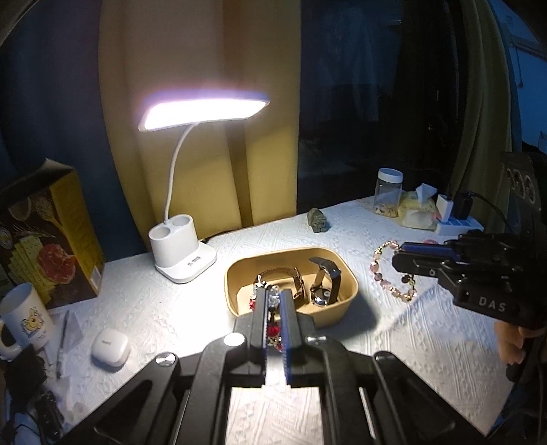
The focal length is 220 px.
Prompt: How distant is the jar at (x=388, y=193) from pixel (x=266, y=245)? Answer in a sentence.
Response: The distance is about 32.7 cm.

Prompt: How distant is the tan tray at (x=237, y=277) from pixel (x=365, y=248)? Answer in a sentence.
Response: The distance is about 25.9 cm.

Prompt: How distant is the earbud case at (x=111, y=346) from the lit white desk lamp at (x=183, y=259)? Answer in a sentence.
Response: The distance is about 20.9 cm.

Prompt: How distant is pixel (x=355, y=142) from pixel (x=439, y=274)? Answer in a sentence.
Response: The distance is about 57.2 cm.

Prompt: How distant is pixel (x=296, y=96) from pixel (x=314, y=225)? Answer in a sentence.
Response: The distance is about 26.5 cm.

Prompt: The tan tray at (x=237, y=277) or the lit white desk lamp at (x=183, y=259): which one is farther away from the camera? Tell me briefly.
Response: The lit white desk lamp.

Prompt: Now determine: the earbud case at (x=111, y=346) or the jar at (x=388, y=193), which is farther from the camera? Answer in a sentence.
Response: I'd go with the jar.

Prompt: Looking at this photo, what's the depth of pixel (x=314, y=225)? Tell me briefly.
Response: About 46.8 cm.

